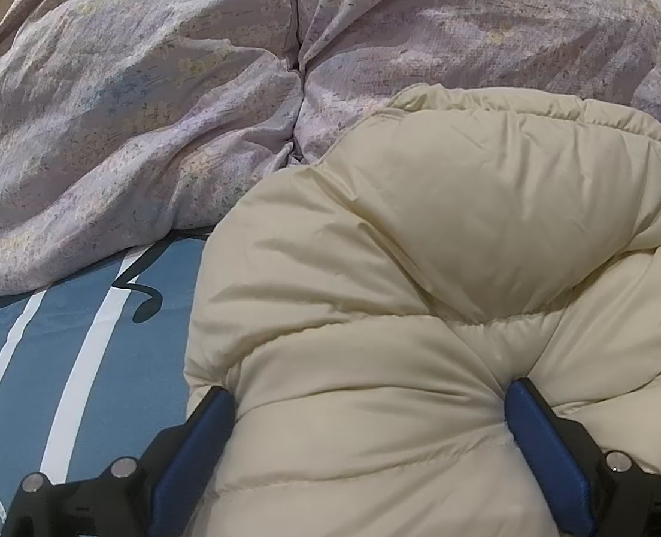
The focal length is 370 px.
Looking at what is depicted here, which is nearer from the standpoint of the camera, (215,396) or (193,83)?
(215,396)

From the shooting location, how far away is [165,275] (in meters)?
0.262

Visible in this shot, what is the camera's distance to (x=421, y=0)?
0.212 m

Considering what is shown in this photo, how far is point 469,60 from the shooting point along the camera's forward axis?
221mm

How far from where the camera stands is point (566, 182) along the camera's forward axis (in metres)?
0.086

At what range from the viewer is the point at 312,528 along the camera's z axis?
6.4 centimetres

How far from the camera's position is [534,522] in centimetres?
5.9

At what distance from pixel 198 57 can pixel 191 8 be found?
4.4 centimetres

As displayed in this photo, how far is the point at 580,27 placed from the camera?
18.4 cm

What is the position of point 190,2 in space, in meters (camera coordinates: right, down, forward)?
(-0.119, -0.214, 0.222)

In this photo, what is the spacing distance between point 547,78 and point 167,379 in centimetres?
32.5

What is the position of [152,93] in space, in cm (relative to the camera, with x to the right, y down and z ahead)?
(-14.6, -14.2, 25.0)

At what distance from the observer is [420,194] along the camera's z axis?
9.3cm

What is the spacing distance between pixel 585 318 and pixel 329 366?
7.6 centimetres

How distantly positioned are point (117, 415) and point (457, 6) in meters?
0.344

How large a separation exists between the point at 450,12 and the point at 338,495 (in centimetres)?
28.8

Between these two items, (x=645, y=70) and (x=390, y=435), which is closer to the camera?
(x=390, y=435)

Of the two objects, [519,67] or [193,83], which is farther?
[193,83]

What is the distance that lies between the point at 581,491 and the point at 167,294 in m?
0.255

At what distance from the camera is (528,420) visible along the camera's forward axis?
0.082m

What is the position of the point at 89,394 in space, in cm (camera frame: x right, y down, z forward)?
(-15.2, 7.3, 18.3)
